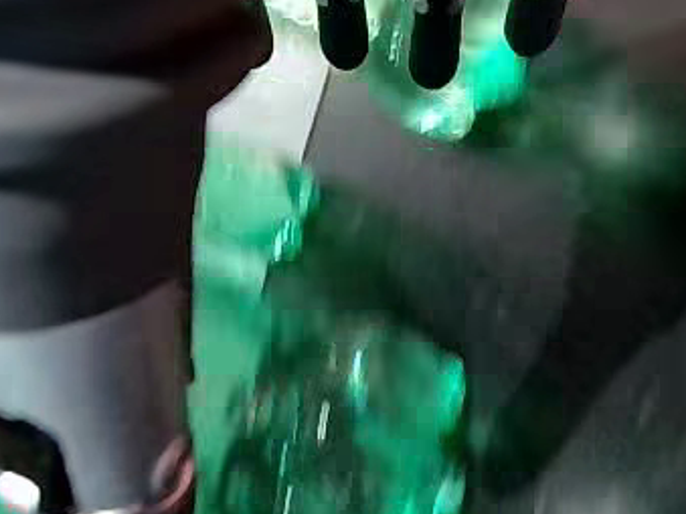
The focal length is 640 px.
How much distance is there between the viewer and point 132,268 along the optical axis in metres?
0.070

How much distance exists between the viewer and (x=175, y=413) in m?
0.090

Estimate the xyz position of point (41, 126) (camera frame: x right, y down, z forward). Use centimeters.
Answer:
(-2.5, -1.1, 5.3)

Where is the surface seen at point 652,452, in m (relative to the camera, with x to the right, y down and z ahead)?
(0.083, 0.052, 0.177)

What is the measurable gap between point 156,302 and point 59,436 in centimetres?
2.2

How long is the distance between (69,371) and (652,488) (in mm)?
157

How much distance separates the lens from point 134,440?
0.086m

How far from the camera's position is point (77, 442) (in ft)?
0.269

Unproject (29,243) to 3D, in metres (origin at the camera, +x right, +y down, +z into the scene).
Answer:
(-0.031, -0.001, 0.062)

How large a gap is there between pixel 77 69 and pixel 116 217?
1.7 centimetres

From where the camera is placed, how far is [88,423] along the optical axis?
0.081 metres

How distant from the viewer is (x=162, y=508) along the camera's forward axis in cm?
9.6

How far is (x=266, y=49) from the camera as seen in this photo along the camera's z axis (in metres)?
0.065

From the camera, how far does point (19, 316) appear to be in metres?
0.069

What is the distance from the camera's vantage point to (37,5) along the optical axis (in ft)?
0.150

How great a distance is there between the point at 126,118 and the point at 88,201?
0.010m
